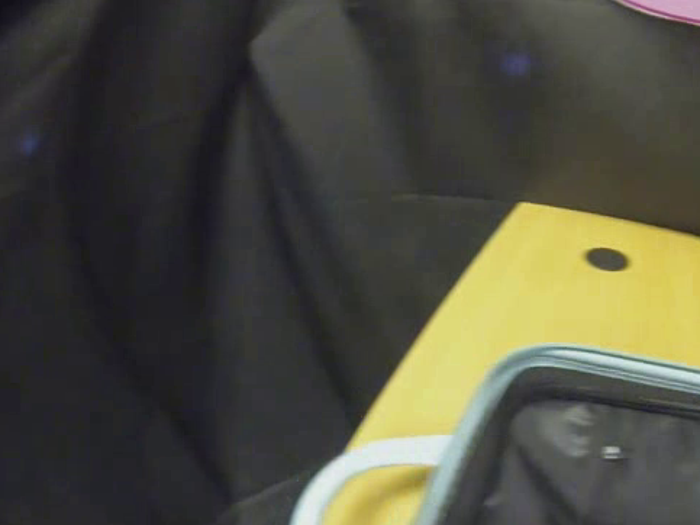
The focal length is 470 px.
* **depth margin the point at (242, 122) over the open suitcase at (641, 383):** 0.388 meters
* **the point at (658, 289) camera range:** 0.413 meters
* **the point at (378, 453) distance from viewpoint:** 0.245 meters
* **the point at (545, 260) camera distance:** 0.496 meters
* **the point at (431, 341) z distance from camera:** 0.401 meters
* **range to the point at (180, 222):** 0.596 meters
